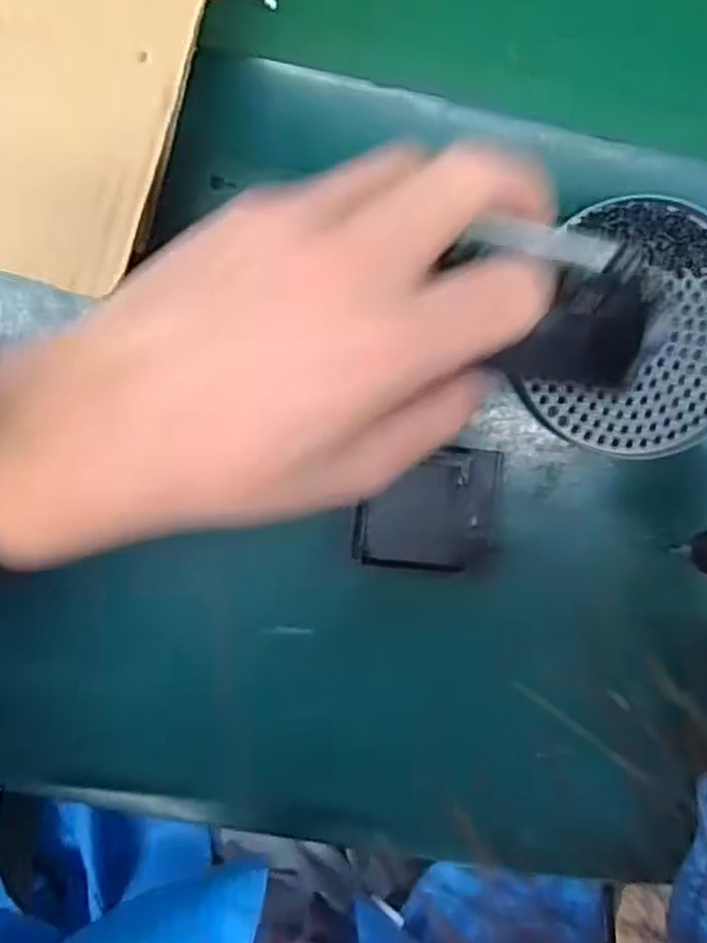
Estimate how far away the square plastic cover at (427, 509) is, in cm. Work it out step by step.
Edges: (355, 510), (497, 510)
Actual size ≈ 6.8 cm
Apparent size = 497 − 355 = 142 px
Focal length ≈ 770 px
Distance = focal length × actual size ÷ apparent size = 770 × 6.8 ÷ 142 = 36.9 cm
